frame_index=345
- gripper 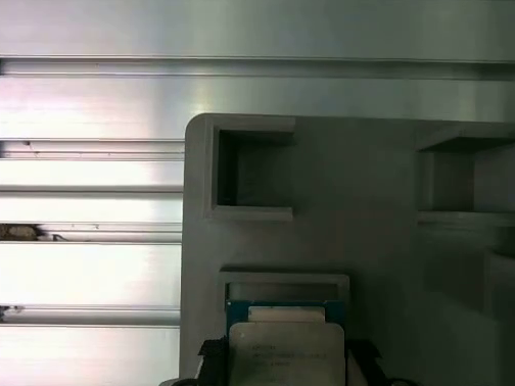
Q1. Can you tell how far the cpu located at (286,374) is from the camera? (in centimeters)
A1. 14.2 centimeters

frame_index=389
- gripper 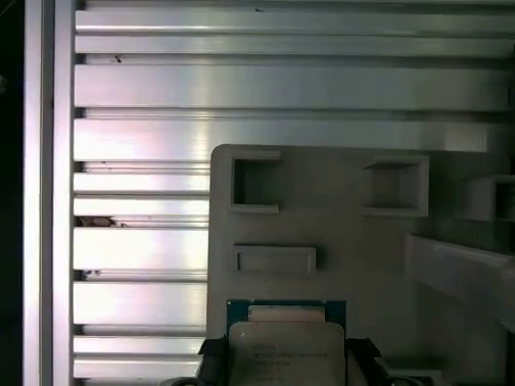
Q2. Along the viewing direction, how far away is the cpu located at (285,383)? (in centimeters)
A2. 14.3 centimeters

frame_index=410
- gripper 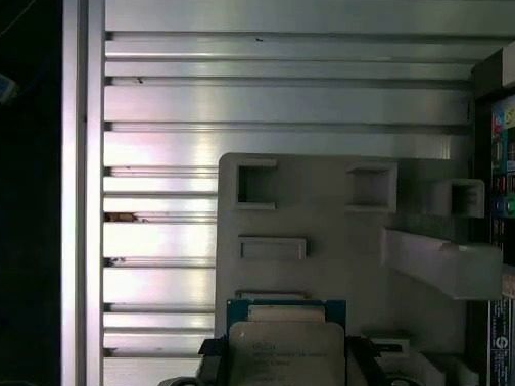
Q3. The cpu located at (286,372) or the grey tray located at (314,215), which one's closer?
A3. The cpu

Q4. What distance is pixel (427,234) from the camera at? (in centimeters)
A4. 34.6 centimeters

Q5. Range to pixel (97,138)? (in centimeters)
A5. 35.4 centimeters

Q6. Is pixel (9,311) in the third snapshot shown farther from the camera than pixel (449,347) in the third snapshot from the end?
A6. Yes

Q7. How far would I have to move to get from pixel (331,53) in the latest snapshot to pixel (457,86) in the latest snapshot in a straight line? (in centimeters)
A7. 11.5 centimeters

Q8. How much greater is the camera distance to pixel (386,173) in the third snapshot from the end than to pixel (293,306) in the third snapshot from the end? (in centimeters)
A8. 3.7 centimeters

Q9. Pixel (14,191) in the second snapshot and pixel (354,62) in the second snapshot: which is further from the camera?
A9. Pixel (14,191) in the second snapshot

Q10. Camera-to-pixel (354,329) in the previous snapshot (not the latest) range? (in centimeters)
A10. 28.7 centimeters

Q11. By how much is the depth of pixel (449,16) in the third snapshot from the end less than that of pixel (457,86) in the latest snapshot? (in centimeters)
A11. 16.0 centimeters

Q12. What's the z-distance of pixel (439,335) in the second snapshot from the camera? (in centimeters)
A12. 28.7 centimeters

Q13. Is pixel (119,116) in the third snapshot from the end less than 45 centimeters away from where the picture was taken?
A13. Yes

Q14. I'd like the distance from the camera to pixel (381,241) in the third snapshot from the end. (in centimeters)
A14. 18.6 centimeters

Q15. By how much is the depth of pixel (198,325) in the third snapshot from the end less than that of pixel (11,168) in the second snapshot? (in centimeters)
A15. 91.4 centimeters

